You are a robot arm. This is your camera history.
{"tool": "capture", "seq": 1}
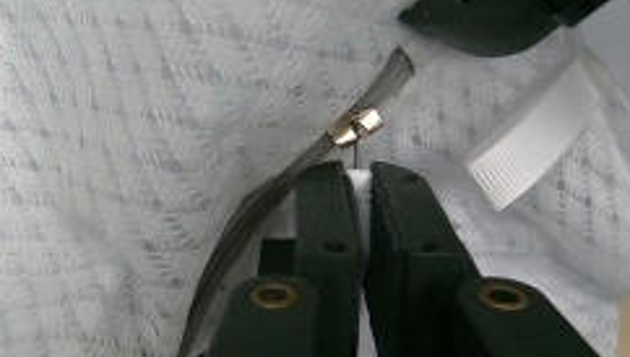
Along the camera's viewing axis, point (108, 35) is 9.9 centimeters out.
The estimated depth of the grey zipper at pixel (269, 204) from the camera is 10.9 centimeters.
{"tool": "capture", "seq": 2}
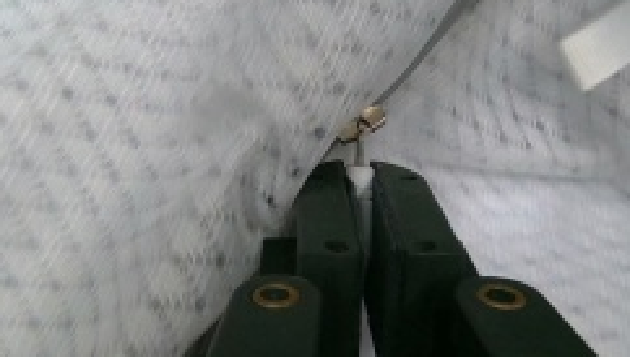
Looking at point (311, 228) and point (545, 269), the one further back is point (545, 269).
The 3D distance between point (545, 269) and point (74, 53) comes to 11.1 centimeters.
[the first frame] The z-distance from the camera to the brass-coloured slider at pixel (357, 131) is 10.6 centimeters.
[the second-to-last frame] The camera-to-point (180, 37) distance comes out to 9.4 centimeters.
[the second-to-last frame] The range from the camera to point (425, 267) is 6.5 centimeters.
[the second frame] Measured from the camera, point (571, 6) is 11.2 centimeters away.
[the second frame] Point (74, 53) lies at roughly 11.0 centimeters from the camera.
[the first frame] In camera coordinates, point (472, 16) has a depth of 9.0 centimeters.
